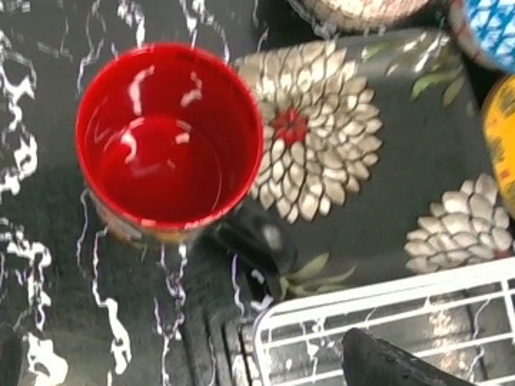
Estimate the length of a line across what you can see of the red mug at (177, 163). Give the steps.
True span ≈ 10.6 cm
Endpoints: (139, 47), (200, 231)
Apparent span = √((200 - 139)² + (231 - 47)²) = 194 px
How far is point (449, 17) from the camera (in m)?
0.419
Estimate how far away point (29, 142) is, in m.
0.404
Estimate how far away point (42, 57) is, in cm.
41.2
